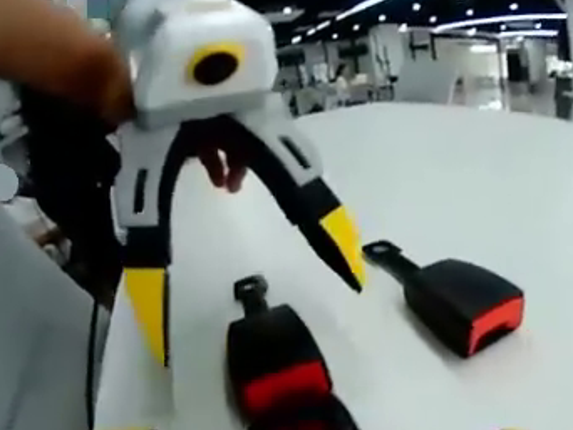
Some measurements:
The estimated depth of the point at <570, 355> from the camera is 143 millimetres.
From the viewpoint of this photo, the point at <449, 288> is 189 millimetres away.
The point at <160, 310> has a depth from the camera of 163 millimetres.
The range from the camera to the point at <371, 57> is 5640 millimetres.
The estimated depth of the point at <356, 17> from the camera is 5489 millimetres.
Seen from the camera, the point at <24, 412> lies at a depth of 152 millimetres.
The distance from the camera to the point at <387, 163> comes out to 575 millimetres.
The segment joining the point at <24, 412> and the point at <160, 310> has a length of 128 millimetres.
